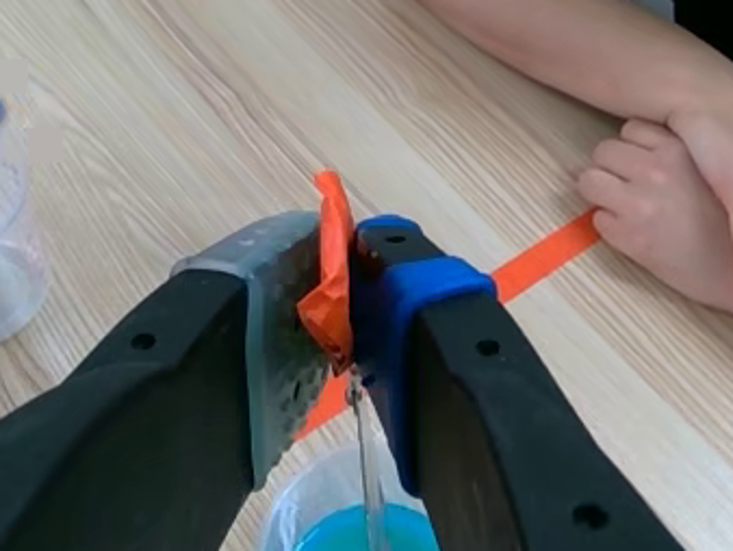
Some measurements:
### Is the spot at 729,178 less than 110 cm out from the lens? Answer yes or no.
yes

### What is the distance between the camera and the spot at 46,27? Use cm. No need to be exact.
Around 57 cm.

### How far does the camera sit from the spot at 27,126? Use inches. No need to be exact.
Estimated at 21 in.

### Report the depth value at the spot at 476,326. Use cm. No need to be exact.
Somewhere near 9 cm.

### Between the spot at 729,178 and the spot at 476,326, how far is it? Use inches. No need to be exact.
~15 in

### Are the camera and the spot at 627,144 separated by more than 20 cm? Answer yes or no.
yes

